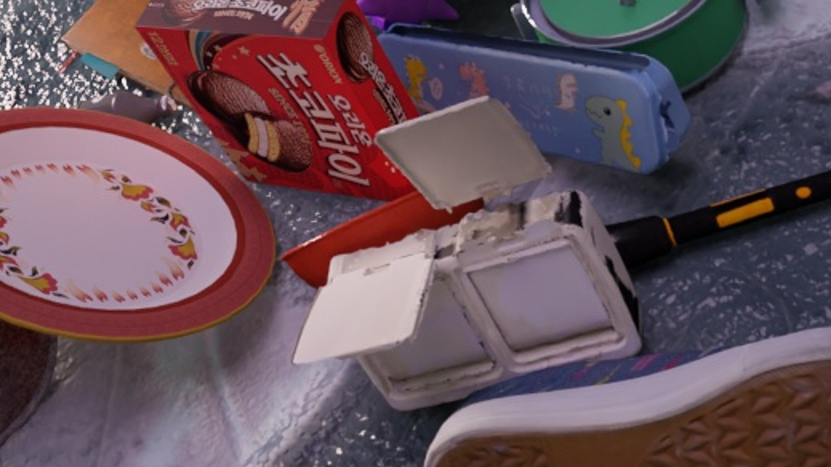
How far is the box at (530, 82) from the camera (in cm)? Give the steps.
Edge pixels: (385, 54), (691, 117)
Actual span ~ 17.9 cm
Span in the image = sqrt((691 - 385)**2 + (117 - 54)**2) = 312 px
Focal length ~ 1470 px
Distance from the camera = focal length * actual span / span in the image = 1470 * 17.9 / 312 = 84.3 cm
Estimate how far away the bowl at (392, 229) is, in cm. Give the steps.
Edge pixels: (306, 283), (481, 200)
Actual span ~ 10.7 cm
Span in the image = sqrt((481 - 306)**2 + (283 - 200)**2) = 194 px
Distance from the camera = focal length * actual span / span in the image = 1470 * 10.7 / 194 = 81.1 cm
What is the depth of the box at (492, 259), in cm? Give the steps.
Edge pixels: (293, 357), (629, 272)
Actual span ~ 16.7 cm
Span in the image = sqrt((629 - 293)**2 + (357 - 272)**2) = 347 px
Distance from the camera = focal length * actual span / span in the image = 1470 * 16.7 / 347 = 70.7 cm
